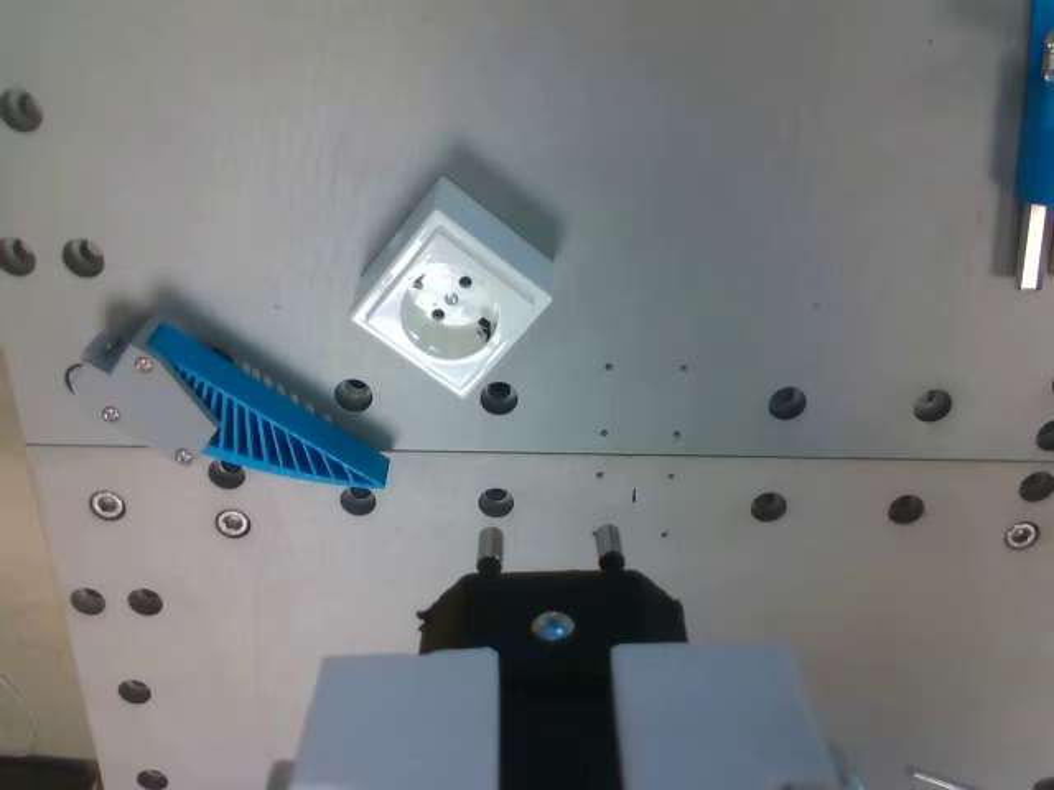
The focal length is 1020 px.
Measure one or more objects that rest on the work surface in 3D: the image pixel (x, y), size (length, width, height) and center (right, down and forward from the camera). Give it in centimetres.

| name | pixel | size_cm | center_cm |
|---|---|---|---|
| white power socket | [455, 287] | [6.2, 6.1, 5.2] | [-3.1, -4.9, 42.7] |
| blue tool | [170, 390] | [13.5, 4.3, 4.1] | [-12.9, 0.9, 46.2] |

